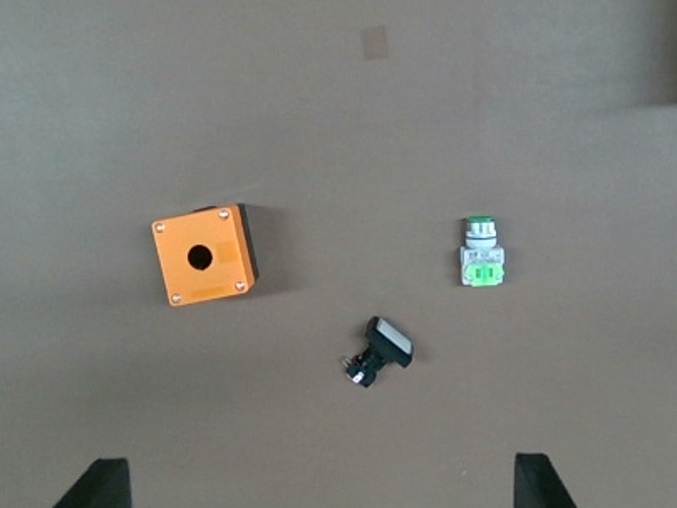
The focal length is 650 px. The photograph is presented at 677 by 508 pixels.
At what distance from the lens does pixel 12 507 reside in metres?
0.680

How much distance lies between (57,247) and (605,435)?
1.874 feet

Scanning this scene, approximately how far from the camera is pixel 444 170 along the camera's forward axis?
613 millimetres

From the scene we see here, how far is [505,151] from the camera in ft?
1.995

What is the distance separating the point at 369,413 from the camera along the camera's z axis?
65.2 cm

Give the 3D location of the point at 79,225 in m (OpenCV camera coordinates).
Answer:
(-0.248, -0.028, 0.633)

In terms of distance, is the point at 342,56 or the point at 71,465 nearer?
the point at 342,56

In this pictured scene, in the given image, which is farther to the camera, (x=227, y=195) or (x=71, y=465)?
(x=71, y=465)

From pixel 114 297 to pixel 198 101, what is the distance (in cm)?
20.7

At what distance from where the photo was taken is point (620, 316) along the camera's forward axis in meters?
0.627

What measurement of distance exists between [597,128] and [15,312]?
59.0 cm

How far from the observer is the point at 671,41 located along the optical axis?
58.7 cm

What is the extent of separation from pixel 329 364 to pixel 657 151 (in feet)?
1.240

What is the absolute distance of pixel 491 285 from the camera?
2.060 ft

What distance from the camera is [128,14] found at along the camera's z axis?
60.2cm

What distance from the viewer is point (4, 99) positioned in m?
0.618

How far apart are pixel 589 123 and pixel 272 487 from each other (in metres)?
0.475

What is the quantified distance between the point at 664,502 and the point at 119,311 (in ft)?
1.904

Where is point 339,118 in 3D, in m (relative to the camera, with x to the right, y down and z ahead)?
(0.001, -0.128, 0.609)

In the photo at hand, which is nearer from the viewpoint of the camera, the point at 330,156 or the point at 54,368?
the point at 330,156

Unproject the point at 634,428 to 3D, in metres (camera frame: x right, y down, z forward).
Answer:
(0.297, 0.175, 0.644)
